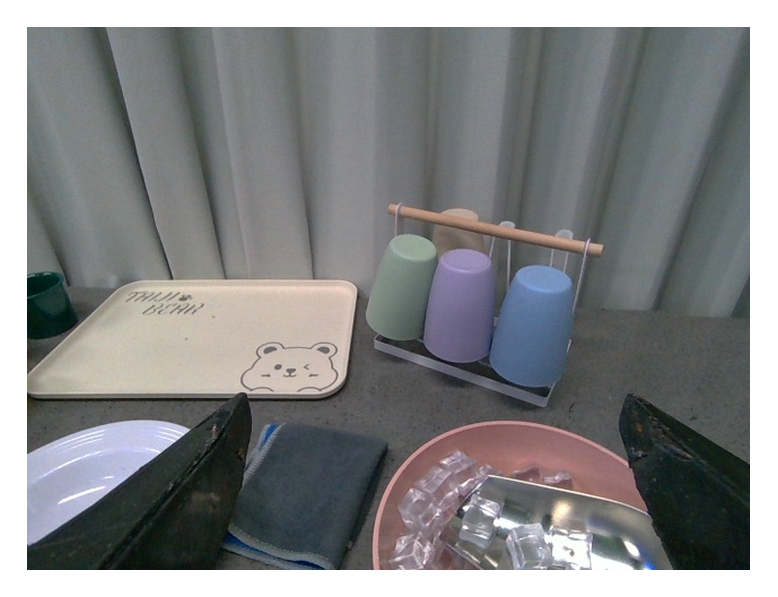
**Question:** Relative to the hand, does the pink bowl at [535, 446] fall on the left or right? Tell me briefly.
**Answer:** For the pink bowl at [535, 446], it's right.

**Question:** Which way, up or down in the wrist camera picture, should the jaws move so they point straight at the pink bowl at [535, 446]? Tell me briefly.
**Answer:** Down, in the camera frame.

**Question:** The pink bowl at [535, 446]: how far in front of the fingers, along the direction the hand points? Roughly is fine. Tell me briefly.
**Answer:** Still 0.17 m.

